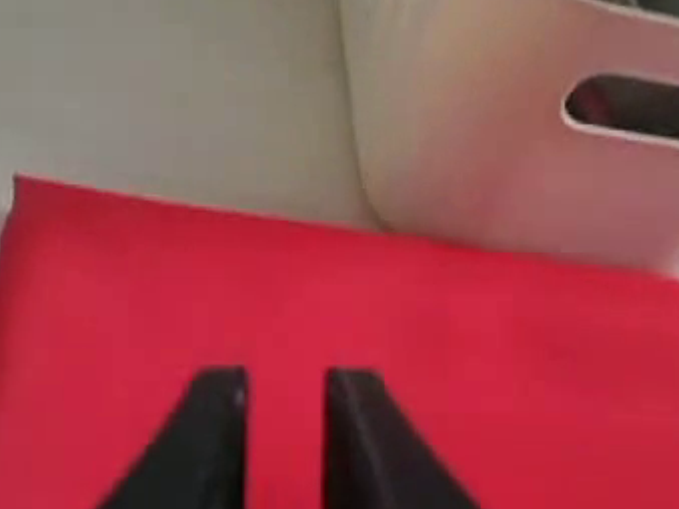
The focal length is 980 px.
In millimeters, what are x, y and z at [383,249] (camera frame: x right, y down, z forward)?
(17, -2, 382)

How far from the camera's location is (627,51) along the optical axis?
12.50 inches

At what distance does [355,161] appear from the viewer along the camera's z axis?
0.44 m

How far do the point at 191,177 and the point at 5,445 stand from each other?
15.0 cm

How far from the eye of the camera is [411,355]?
1.161 ft

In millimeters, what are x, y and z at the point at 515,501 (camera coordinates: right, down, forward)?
(56, 78, 328)

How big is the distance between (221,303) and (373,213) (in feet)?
0.33

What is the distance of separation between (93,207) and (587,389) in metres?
0.19

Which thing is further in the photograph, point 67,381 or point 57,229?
point 57,229

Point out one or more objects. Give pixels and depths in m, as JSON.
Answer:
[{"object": "cream bin", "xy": [549, 81], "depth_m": 0.329}]

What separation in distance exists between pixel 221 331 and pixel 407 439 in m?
0.24

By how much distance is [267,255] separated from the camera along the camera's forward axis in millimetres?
367

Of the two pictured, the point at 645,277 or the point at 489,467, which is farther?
the point at 645,277

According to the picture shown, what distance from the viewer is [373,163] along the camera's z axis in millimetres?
416

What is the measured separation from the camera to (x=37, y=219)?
0.35 m

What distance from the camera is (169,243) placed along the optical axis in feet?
1.18

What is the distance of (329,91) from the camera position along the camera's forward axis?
472 mm
